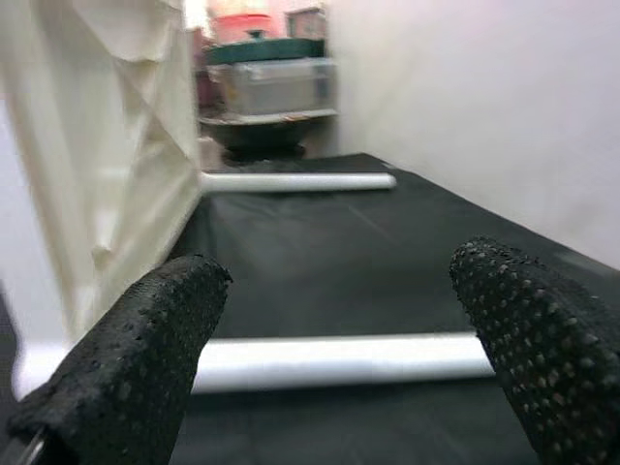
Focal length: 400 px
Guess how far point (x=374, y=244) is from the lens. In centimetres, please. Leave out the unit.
56.5
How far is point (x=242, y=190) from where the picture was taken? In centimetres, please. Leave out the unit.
81.0
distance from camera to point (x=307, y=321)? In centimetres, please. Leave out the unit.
39.5
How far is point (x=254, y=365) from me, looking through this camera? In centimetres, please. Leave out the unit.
30.2
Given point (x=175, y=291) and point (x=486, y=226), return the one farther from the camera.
point (x=486, y=226)
